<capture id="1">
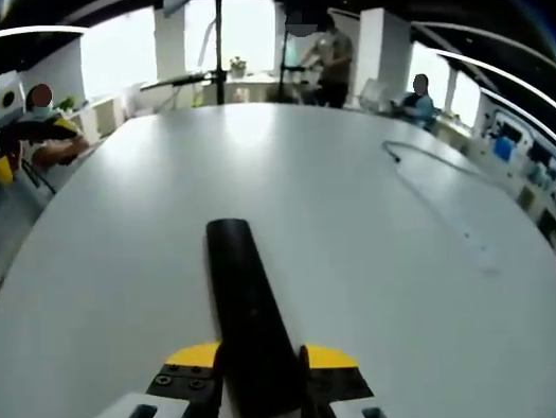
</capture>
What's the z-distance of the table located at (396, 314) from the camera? 14.2 cm
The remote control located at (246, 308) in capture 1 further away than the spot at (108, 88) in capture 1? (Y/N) N
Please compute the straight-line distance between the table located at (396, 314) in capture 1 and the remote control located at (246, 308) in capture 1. 11.7 cm
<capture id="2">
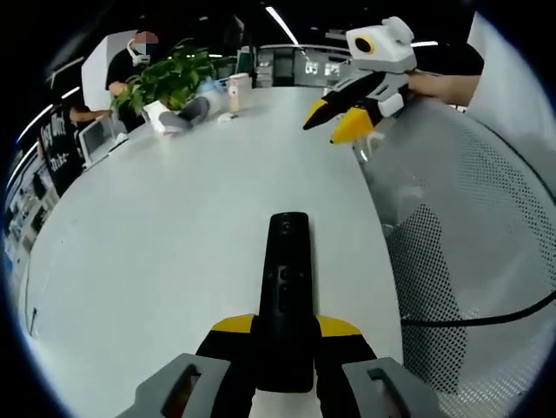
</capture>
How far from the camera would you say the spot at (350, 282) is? 14.7 cm
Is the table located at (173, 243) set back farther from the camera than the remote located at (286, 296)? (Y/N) Y
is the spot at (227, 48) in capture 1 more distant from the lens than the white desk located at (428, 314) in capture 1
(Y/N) Y
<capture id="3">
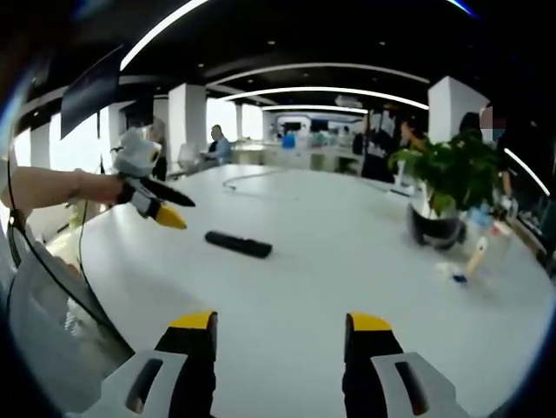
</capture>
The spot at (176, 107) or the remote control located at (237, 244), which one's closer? the remote control located at (237, 244)
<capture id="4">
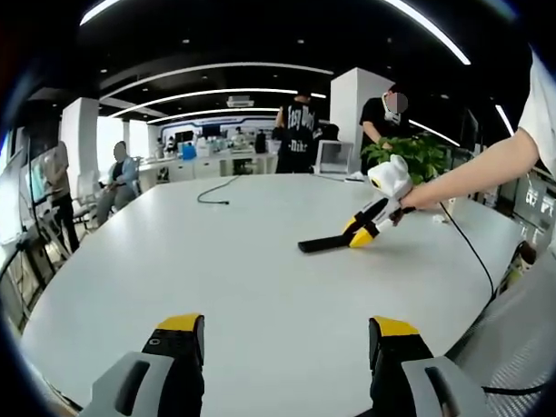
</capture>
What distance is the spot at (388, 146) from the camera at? 68.8 cm
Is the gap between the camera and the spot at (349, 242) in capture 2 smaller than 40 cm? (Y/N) Y
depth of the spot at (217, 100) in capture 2 50.0 cm
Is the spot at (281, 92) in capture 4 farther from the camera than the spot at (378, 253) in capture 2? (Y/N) Y
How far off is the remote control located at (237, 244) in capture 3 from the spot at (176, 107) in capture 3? 429.1 cm
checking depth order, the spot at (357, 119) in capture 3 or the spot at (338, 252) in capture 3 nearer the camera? the spot at (338, 252) in capture 3
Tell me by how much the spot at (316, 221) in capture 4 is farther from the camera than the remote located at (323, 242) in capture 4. 13.4 cm
